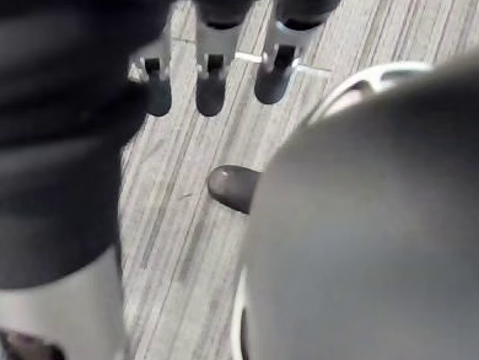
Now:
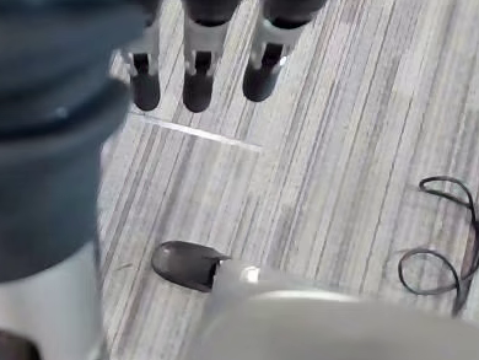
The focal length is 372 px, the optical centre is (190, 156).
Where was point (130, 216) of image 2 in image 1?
[191, 147]
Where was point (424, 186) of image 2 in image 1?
out of view
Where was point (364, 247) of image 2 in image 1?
hidden
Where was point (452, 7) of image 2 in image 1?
out of view
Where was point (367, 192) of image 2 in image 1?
hidden
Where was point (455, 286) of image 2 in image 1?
out of view
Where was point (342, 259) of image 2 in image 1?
hidden
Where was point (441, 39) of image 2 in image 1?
out of view
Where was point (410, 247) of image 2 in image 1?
out of view
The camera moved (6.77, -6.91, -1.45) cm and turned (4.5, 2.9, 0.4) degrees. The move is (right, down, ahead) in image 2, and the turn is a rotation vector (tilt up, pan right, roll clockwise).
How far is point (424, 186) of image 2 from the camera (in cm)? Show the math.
Same point in image 1: out of view, so can't triangulate
Depth: about 53.7 cm
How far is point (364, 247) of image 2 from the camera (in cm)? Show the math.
Same point in image 1: hidden, so can't triangulate
Depth: about 53.3 cm
